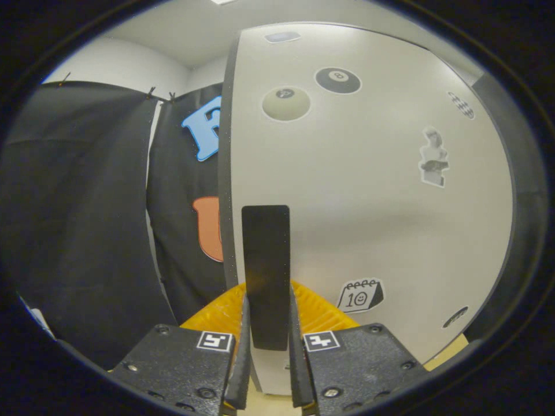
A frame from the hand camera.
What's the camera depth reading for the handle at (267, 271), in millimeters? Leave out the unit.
118
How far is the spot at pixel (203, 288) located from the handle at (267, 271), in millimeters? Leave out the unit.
920
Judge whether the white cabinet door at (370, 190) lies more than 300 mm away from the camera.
no
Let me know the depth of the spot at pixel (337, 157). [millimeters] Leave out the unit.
144
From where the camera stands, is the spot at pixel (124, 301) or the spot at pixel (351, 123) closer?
spot at pixel (351, 123)
